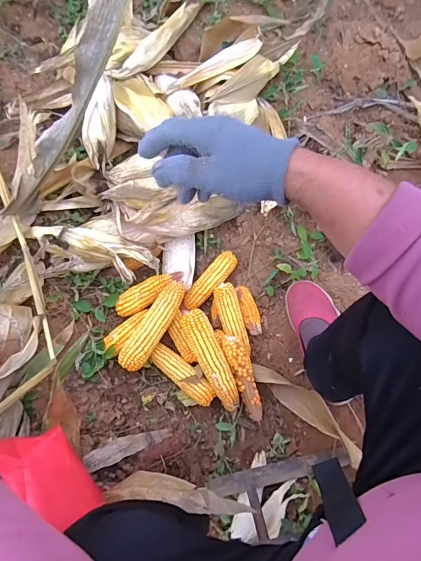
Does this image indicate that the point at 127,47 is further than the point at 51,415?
Yes

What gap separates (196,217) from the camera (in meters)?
0.749

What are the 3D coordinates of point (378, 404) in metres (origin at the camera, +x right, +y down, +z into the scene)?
(0.194, 0.143, 0.423)

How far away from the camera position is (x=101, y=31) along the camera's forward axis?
46.7 cm

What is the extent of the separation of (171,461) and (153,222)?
0.445 metres

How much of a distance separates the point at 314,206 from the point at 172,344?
0.510 m

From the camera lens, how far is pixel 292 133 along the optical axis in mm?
772

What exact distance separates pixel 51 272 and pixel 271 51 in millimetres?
637

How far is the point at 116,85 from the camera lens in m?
0.809

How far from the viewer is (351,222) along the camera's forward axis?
11.45 inches

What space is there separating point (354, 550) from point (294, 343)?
19.86 inches

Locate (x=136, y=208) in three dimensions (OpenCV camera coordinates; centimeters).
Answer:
(-14.5, -14.2, 71.9)

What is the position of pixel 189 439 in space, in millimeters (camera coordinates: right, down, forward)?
(-43, 316, 730)

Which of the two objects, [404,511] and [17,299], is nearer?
[404,511]

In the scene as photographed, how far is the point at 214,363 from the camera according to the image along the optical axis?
0.692 meters

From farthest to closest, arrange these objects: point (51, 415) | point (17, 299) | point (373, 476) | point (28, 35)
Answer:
point (28, 35) > point (17, 299) > point (51, 415) > point (373, 476)

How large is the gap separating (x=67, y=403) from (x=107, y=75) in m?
0.705

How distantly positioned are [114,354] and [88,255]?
7.64 inches

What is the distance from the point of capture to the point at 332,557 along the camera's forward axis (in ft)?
0.938

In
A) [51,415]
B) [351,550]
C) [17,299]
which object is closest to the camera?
[351,550]

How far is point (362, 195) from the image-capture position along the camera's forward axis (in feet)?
0.936

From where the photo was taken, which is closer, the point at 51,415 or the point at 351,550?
the point at 351,550

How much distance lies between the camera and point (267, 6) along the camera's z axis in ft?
2.757
